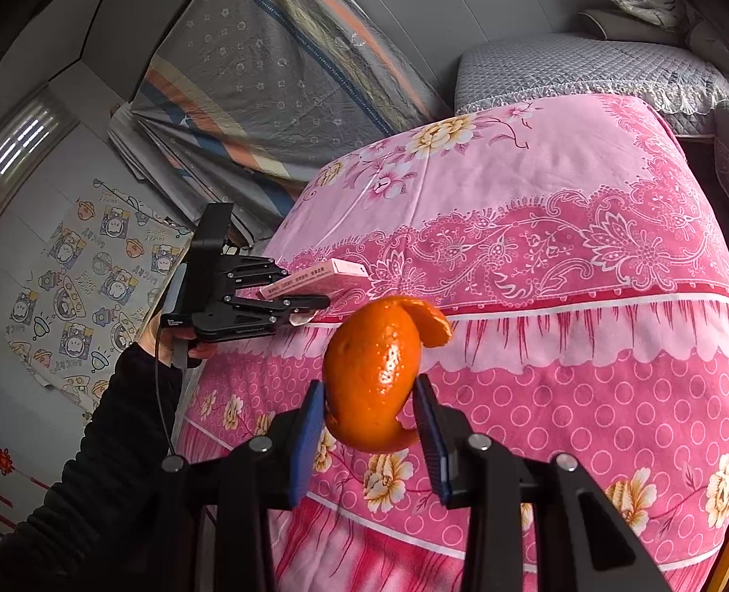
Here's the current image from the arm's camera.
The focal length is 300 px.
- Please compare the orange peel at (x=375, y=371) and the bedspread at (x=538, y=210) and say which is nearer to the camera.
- the orange peel
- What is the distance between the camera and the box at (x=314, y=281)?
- Around 29.5 centimeters.
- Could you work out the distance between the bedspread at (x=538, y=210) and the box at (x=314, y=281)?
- It's about 23.4 centimeters.
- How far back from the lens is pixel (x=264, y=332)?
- Maybe 27.5 centimeters.
